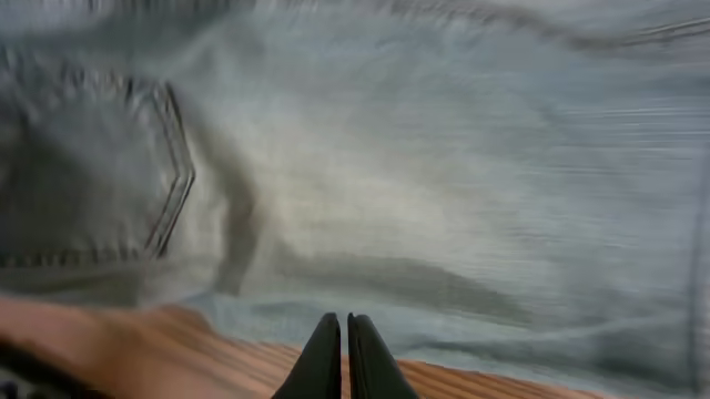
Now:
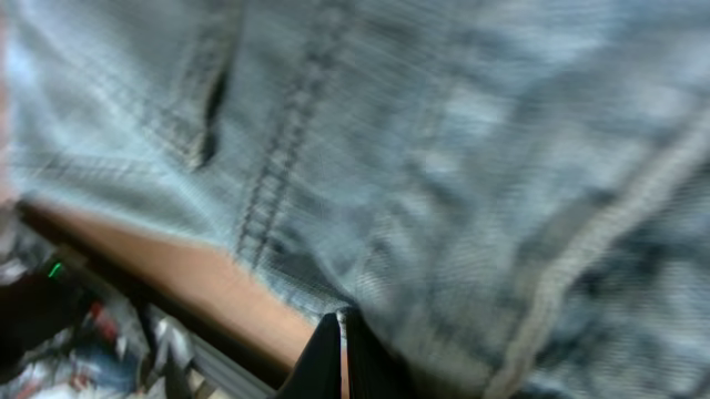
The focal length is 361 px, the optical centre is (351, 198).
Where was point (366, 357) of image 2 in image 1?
on the gripper
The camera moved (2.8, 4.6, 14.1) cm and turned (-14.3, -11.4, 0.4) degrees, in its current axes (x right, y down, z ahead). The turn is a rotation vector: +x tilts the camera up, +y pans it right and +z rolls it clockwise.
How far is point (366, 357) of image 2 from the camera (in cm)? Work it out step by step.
Same point in image 1: it moves with the camera, so can't triangulate
Estimated depth ≈ 6.8 cm
